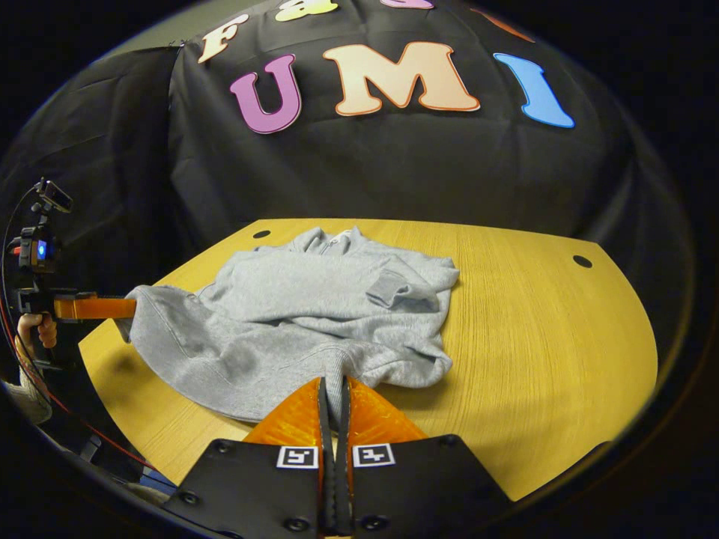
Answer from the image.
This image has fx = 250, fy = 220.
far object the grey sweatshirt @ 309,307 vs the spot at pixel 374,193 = spot at pixel 374,193
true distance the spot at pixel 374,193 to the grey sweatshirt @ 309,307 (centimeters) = 48.7
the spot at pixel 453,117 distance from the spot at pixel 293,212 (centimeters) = 62.5
